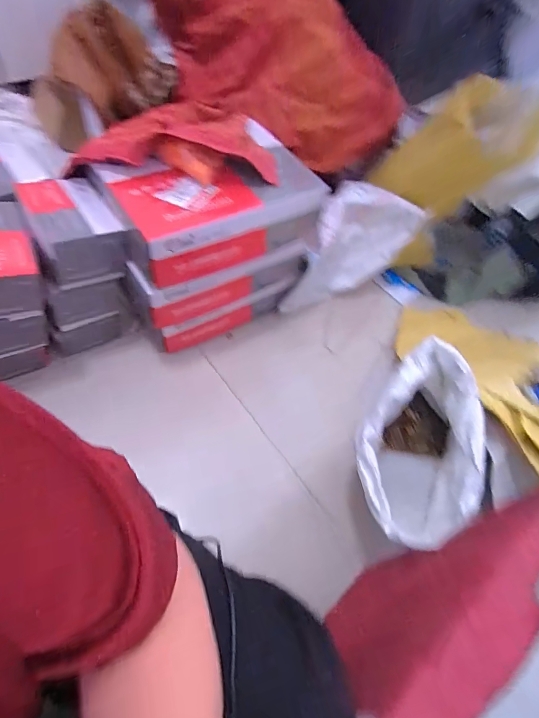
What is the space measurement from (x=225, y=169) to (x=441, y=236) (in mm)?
732

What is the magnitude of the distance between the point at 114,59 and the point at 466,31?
3.630 ft

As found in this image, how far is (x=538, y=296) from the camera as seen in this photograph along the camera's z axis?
1.076 metres

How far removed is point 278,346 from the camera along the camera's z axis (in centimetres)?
99.8

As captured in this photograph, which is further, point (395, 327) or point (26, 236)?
point (395, 327)

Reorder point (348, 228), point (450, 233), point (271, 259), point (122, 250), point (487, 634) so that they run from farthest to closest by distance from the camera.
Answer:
point (450, 233) → point (348, 228) → point (271, 259) → point (122, 250) → point (487, 634)

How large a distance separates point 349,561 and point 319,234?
0.755 metres

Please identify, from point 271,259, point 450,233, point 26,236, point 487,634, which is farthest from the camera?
point 450,233

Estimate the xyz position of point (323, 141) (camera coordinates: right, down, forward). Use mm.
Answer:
(134, -544, 933)

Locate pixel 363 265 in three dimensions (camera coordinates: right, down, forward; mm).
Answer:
(257, -257, 1023)

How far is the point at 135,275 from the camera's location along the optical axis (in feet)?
2.226

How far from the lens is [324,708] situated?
26.2cm

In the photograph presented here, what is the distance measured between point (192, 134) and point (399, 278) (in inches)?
28.50

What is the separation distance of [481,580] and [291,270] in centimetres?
70.5

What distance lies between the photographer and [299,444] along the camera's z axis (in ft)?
3.134

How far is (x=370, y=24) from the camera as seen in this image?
1111mm

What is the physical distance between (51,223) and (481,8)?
54.59 inches

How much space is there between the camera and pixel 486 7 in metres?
1.118

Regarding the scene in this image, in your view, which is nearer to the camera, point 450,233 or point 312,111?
point 312,111

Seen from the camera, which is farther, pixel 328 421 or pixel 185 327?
pixel 328 421

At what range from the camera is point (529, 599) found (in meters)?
0.323

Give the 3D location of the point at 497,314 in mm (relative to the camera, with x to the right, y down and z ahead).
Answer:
(704, -137, 1155)

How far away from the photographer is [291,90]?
855 mm
